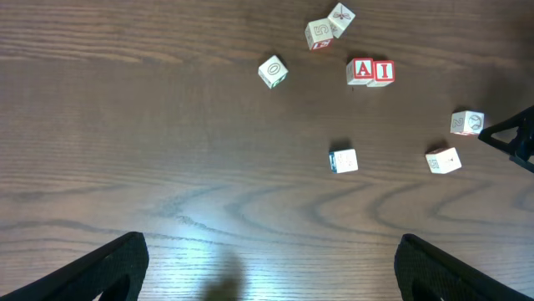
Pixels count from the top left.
* **tool tip to the cube at 273,71:** 317 mm
* **the block at 444,159 along-axis offset from the jaw tips:** 274 mm
* **the block at 444,159 L/R of the jaws:** Right
